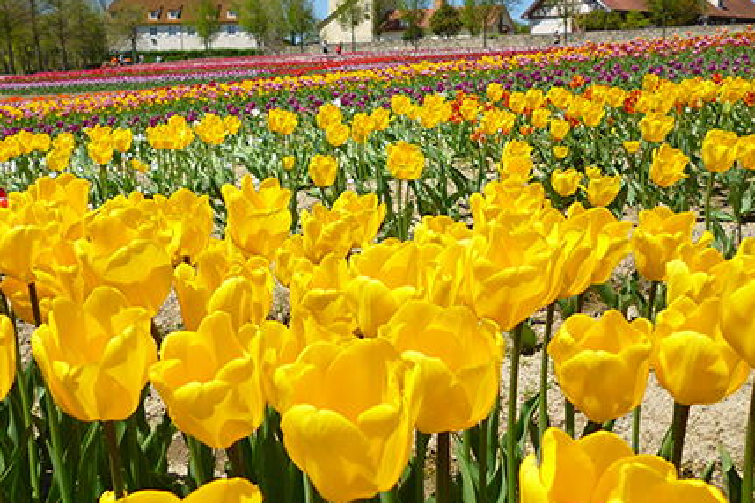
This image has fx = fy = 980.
Width across the yellow tulip seen at (349,417), please. -> Around 6.5 cm across.
Please compute the straight-line distance between the yellow tulip seen at (349,417) and the green stem seen at (513,426). -> Around 8.2 cm, point to point.
